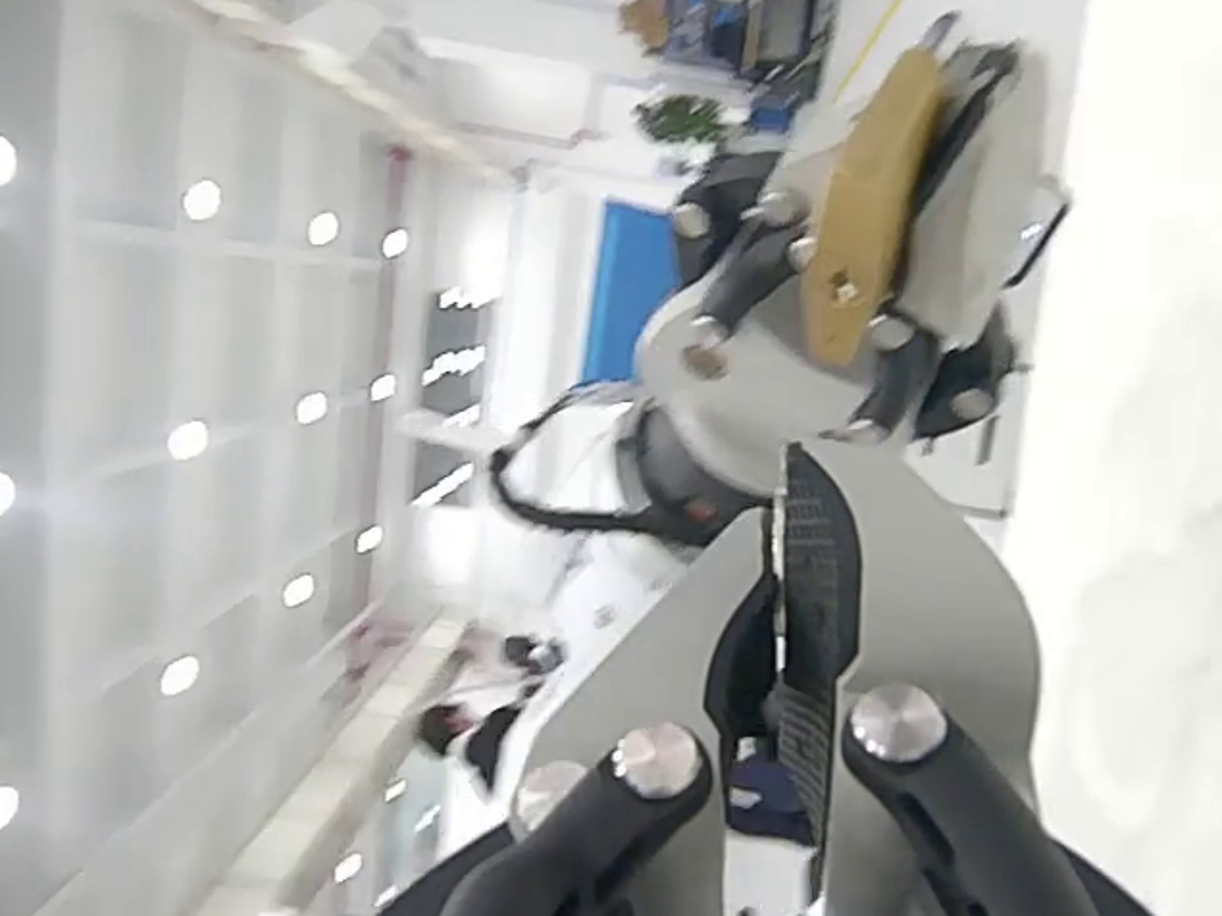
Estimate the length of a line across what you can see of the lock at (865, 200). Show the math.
True size ~ 1.6 cm
Edges: (823, 188), (914, 214)
Size in pixels = sqrt((914 - 823)**2 + (214 - 188)**2) = 95 px
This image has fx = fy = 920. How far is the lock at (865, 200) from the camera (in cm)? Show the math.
Distance = focal length * true size / size in pixels = 920 * 1.6 / 95 = 15.5 cm
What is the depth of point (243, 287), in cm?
479.2
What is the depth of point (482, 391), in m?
6.074
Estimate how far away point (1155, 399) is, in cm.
37.8
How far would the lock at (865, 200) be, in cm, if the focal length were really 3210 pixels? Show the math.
Distance = focal length * true size / size in pixels = 3210 * 1.6 / 95 = 54.1 cm
